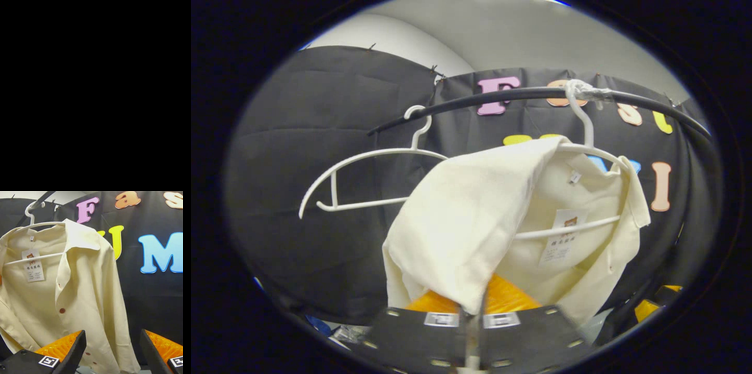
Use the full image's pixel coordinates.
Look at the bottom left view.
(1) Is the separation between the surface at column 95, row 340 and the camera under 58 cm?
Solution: Yep.
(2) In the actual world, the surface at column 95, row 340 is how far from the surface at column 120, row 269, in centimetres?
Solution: 61.3 cm.
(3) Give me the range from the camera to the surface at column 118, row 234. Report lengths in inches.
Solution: 29.5 in.
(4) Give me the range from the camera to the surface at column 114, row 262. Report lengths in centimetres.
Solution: 24.7 cm.
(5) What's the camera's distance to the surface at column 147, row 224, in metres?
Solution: 0.626 m.
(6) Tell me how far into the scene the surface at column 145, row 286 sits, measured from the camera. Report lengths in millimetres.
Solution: 677 mm.
